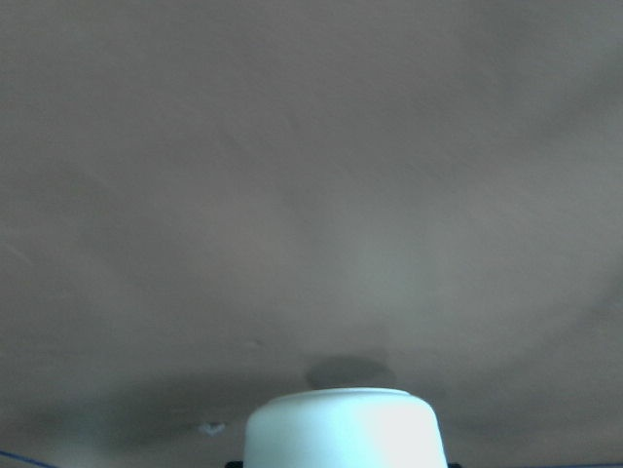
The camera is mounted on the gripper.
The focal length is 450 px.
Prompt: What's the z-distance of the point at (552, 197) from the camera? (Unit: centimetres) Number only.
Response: 8.2

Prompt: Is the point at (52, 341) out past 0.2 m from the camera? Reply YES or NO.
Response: NO

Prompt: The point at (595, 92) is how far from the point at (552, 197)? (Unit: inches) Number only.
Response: 0.9

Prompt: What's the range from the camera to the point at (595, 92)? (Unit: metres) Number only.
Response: 0.064

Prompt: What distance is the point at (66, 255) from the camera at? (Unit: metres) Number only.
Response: 0.098

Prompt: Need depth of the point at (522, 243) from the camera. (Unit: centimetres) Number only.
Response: 9.3

